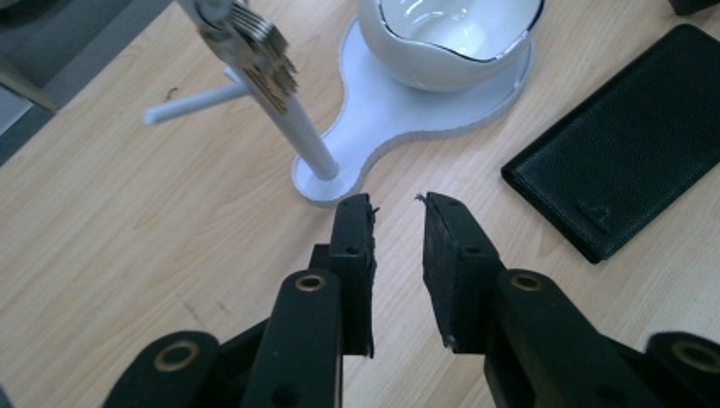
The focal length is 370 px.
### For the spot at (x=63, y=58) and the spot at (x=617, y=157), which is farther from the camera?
The spot at (x=63, y=58)

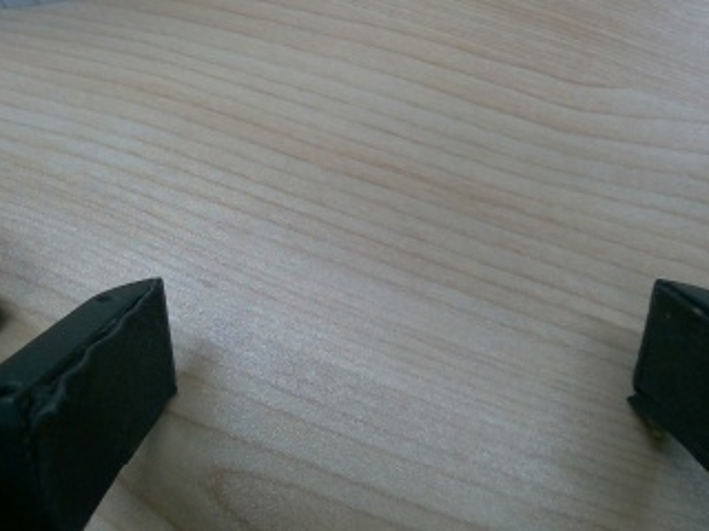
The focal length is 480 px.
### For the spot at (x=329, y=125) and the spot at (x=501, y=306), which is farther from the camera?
The spot at (x=329, y=125)

